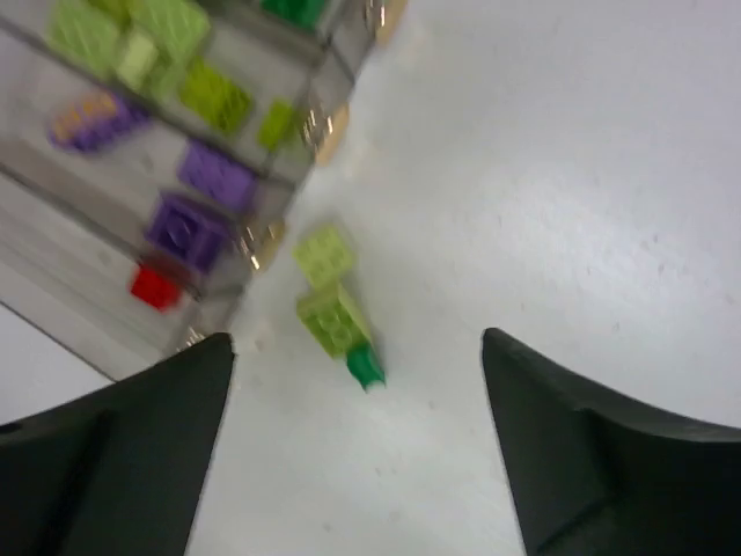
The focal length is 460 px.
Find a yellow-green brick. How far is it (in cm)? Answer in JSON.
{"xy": [330, 313], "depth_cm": 28.9}
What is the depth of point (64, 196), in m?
0.340
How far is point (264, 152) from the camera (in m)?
0.310
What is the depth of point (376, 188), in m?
0.303
